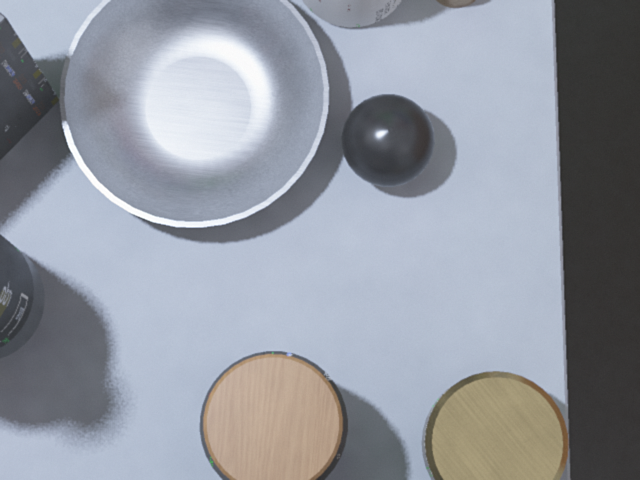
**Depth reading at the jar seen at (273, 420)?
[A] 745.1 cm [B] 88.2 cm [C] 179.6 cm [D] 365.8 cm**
B

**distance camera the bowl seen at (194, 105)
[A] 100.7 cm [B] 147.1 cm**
A

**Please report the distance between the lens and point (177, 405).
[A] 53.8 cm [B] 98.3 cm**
B

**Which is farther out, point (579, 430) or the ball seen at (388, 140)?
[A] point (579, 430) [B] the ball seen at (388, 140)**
A

